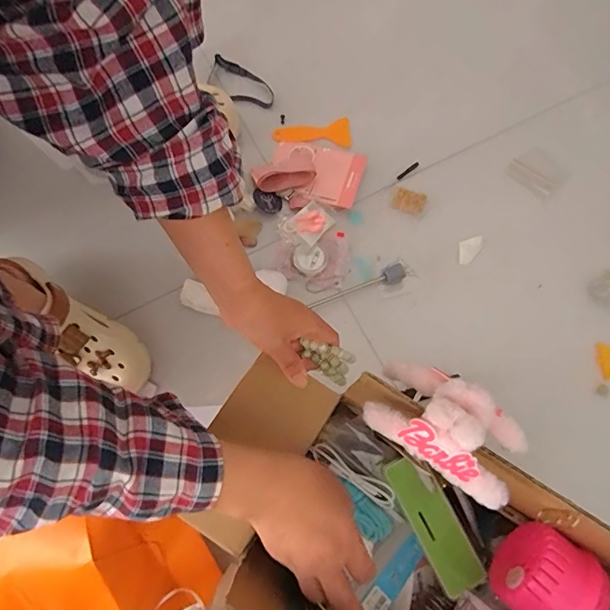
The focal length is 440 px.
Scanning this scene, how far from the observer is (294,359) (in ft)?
1.382

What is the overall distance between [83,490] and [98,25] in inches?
10.68

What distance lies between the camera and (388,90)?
2257mm

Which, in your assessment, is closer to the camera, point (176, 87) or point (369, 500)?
point (176, 87)

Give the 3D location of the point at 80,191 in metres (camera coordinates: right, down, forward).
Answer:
(-0.460, -0.231, 0.907)

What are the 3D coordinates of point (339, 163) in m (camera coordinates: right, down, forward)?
(0.054, -0.217, 0.682)

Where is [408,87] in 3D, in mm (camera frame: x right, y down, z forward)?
(509, -1071, 2186)

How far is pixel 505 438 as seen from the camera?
1.108 feet

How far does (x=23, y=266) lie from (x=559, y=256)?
2.471 ft

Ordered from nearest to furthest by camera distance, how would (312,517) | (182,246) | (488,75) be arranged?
(312,517)
(182,246)
(488,75)

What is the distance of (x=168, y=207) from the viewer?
1.061ft

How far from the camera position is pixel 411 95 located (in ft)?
7.161

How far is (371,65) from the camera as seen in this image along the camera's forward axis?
7.452ft

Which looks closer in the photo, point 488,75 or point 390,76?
point 488,75

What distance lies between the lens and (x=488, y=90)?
196.1 centimetres

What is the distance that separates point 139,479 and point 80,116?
9.46 inches

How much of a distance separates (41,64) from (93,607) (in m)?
0.510

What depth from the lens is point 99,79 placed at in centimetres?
28.2

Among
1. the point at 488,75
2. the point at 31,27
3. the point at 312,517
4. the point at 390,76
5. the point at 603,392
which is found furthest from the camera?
the point at 390,76

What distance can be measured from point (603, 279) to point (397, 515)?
444mm

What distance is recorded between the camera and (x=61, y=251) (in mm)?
864

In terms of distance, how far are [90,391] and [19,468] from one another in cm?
5.8

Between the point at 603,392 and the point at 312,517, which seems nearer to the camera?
the point at 312,517
